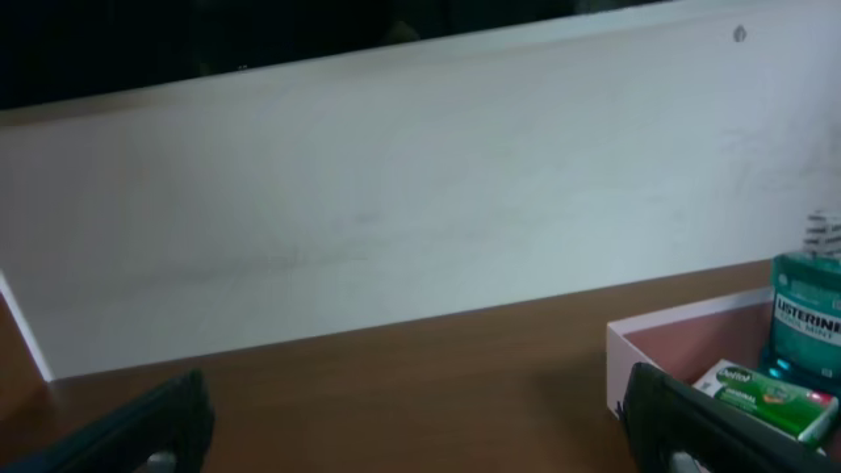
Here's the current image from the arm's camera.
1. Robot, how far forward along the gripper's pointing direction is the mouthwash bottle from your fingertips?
Roughly 221 mm
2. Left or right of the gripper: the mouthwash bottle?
Right
